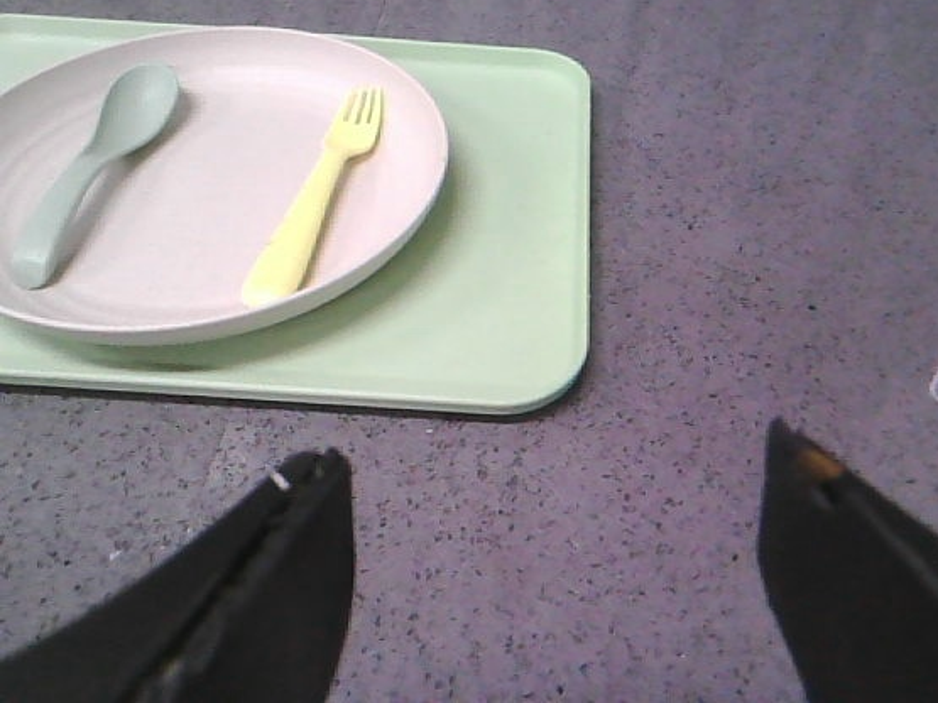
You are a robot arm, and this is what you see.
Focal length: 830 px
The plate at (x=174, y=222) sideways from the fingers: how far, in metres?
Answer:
0.17 m left
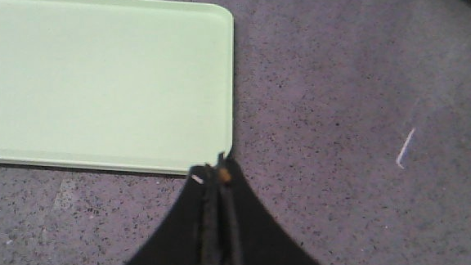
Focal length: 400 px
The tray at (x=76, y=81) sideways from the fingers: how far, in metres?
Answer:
0.14 m left
